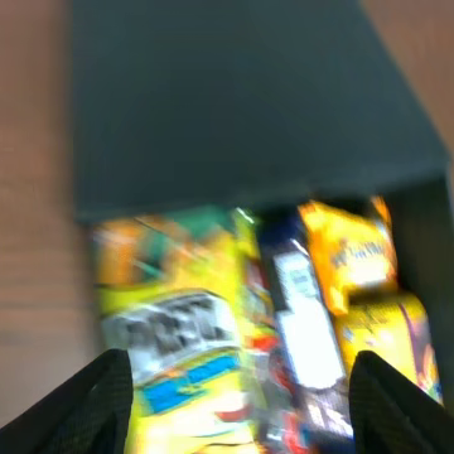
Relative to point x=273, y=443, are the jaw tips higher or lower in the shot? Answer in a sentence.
The jaw tips are higher in the shot.
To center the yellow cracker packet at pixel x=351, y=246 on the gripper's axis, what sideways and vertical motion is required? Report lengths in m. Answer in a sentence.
It's 0.068 meters to the right and 0.045 meters down in the gripper's frame.
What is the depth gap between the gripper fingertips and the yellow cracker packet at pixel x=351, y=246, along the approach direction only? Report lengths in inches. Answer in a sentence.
The axial distance from the jaws to the yellow cracker packet at pixel x=351, y=246 is 5.7 inches.
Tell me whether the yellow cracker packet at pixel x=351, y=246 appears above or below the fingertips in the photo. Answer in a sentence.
The yellow cracker packet at pixel x=351, y=246 appears above the fingertips in the photo.
